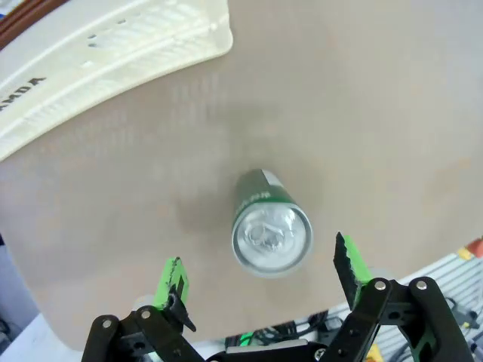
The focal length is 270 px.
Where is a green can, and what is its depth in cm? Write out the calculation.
Pixel: (272, 235)
Edges: (233, 249), (294, 201)
Span in the image = √((294 − 233)² + (249 − 201)²) = 78 px
Real span ≈ 5.0 cm
Depth = focal length × real span / span in the image = 270 × 5.0 / 78 = 17.3 cm
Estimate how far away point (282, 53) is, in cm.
27.2
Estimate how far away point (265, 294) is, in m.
0.325
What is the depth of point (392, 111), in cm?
28.4
